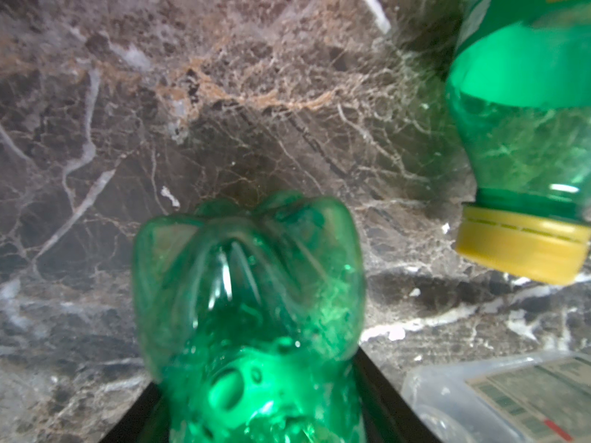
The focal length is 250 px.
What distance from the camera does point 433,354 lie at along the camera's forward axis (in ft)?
0.44

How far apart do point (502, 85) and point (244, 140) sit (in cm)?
8.5

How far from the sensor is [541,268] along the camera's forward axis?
82 mm

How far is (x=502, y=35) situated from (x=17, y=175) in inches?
6.59

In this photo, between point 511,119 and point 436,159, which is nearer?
point 511,119

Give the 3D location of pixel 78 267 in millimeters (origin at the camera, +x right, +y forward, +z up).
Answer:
(-87, 91, -17)

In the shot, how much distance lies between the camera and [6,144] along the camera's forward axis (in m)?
0.08

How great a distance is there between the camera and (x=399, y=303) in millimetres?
125

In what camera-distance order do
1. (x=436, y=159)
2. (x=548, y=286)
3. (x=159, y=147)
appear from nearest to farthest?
(x=159, y=147) → (x=436, y=159) → (x=548, y=286)

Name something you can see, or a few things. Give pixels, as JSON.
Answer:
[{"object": "green bottle", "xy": [246, 306]}]

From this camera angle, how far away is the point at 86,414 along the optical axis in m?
0.10

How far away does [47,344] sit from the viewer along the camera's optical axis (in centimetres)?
9.2

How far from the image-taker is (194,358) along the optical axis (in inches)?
2.58

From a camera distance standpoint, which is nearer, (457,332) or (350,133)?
(350,133)

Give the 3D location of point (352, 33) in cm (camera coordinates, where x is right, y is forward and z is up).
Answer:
(2.3, 10.2, 7.1)

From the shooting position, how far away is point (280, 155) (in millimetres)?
102

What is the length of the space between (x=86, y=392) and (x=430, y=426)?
0.468 ft

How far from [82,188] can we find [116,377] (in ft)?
0.25
